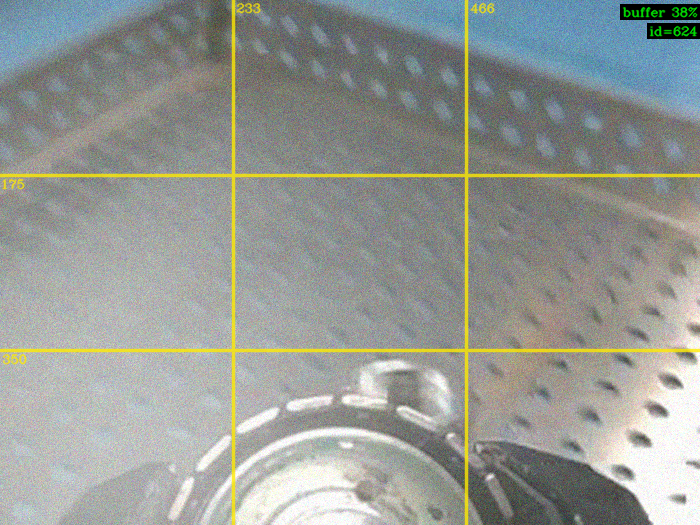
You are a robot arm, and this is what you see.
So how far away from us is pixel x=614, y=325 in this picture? 30.4 cm from the camera.
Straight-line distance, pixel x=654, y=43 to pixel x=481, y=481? Straight line: 43.4 cm.
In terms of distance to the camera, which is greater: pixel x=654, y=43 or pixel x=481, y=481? Pixel x=654, y=43.
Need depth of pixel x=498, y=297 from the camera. Somewhere near 30.7 cm.
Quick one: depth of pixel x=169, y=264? The camera is 29.8 cm from pixel x=169, y=264.
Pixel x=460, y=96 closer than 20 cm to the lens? no
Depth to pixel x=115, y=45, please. About 36.6 cm from the camera.
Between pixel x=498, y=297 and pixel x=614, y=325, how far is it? Roughly 3.7 cm.
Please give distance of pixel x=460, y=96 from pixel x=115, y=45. approx 13.8 cm
